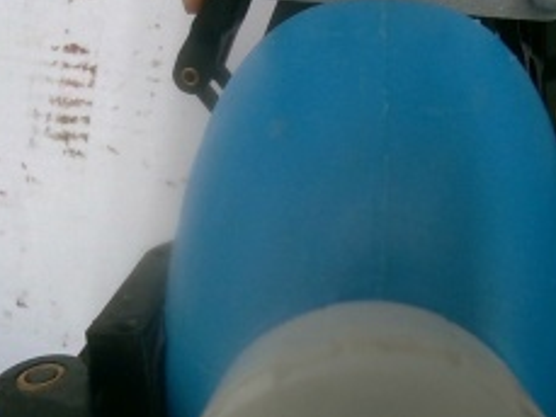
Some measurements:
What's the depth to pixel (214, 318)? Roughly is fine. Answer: It's roughly 3 inches from the lens.
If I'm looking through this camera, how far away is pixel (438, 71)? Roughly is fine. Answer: Around 3 inches.
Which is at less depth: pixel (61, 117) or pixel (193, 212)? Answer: That would be pixel (193, 212).
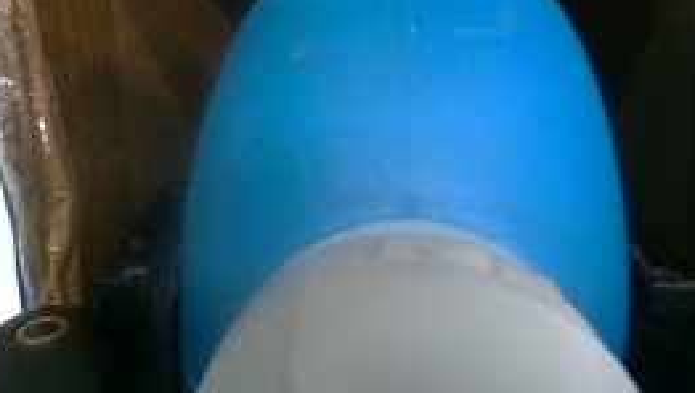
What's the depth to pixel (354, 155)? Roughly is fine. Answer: It's roughly 3 inches from the lens.
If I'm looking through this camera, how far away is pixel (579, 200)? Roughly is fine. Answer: Around 3 inches.
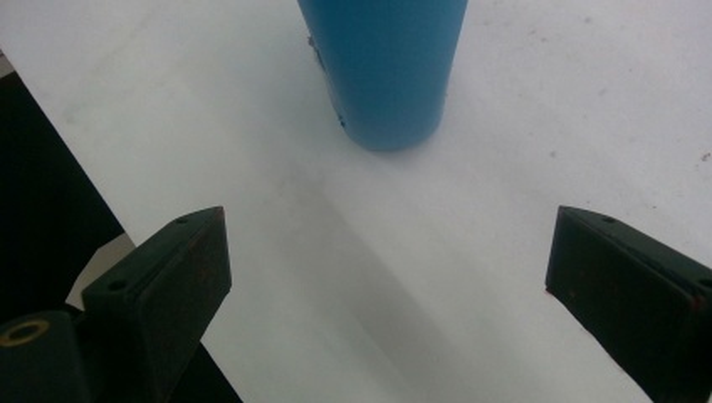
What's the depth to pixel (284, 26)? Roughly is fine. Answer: It's roughly 10 inches from the lens.
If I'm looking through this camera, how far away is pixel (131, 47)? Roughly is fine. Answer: Around 11 inches.
